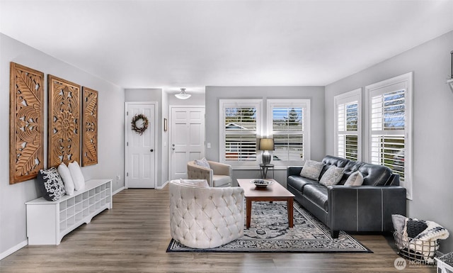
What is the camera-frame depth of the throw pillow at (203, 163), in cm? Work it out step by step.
Edge pixels: (194, 161), (210, 165)
Actual size across the line of sight ≈ 33.7 cm
Apparent size = √((210 − 194)² + (165 − 161)²) = 16 px
Focal length ≈ 240 px
Distance = focal length × actual size / apparent size = 240 × 33.7 / 16 = 505.5 cm
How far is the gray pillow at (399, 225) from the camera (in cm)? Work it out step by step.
Edge pixels: (399, 214), (399, 233)
Actual size across the line of sight ≈ 22.4 cm
Apparent size = 233 − 214 = 19 px
Distance = focal length × actual size / apparent size = 240 × 22.4 / 19 = 282.9 cm
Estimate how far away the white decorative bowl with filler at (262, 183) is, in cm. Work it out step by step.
Edge pixels: (250, 181), (273, 182)
Actual size across the line of sight ≈ 37.2 cm
Apparent size = √((273 − 250)² + (182 − 181)²) = 23 px
Distance = focal length × actual size / apparent size = 240 × 37.2 / 23 = 388.2 cm
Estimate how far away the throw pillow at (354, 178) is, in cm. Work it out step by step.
Edge pixels: (345, 181), (363, 181)
Actual size across the line of sight ≈ 24.9 cm
Apparent size = 363 − 345 = 18 px
Distance = focal length × actual size / apparent size = 240 × 24.9 / 18 = 332.0 cm
